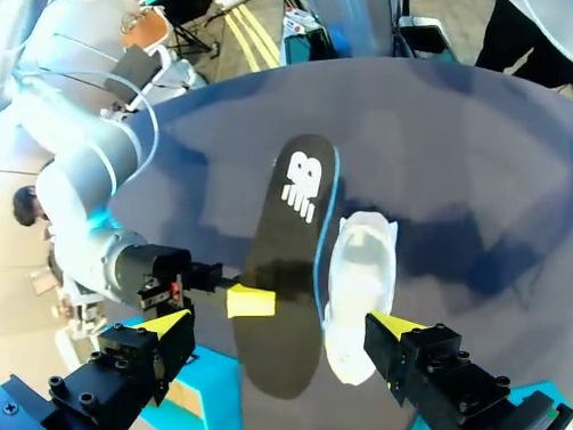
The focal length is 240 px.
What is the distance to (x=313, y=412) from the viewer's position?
0.388m

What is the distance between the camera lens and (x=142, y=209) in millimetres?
594

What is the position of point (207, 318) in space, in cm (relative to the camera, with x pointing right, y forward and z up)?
(-17.9, 49.4, -23.6)

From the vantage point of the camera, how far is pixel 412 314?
13.38 inches

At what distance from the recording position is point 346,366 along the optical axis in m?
0.317

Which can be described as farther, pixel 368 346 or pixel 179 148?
pixel 179 148

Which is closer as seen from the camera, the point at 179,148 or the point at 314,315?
the point at 314,315

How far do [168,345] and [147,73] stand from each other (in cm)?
151.6

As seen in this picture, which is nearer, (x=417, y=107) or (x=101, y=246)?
(x=101, y=246)

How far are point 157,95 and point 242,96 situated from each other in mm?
1077

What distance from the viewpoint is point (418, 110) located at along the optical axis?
0.349 m

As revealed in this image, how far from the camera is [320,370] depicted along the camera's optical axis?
1.285 feet

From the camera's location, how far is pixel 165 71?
1090 millimetres

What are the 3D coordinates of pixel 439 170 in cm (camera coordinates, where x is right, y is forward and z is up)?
(25.2, 33.7, 7.5)

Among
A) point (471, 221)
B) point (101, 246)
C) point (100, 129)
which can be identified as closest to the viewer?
point (101, 246)

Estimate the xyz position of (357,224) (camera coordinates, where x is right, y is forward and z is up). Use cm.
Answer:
(8.3, 27.5, -1.0)

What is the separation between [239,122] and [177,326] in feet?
1.528

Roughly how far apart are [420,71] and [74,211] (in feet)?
1.971

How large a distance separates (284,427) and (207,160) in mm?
657

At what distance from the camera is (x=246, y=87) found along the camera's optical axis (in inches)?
18.85

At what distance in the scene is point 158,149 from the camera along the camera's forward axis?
0.577 metres

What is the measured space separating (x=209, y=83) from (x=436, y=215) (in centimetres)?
170.9

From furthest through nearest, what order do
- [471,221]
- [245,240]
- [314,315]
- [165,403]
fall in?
[165,403] → [245,240] → [471,221] → [314,315]
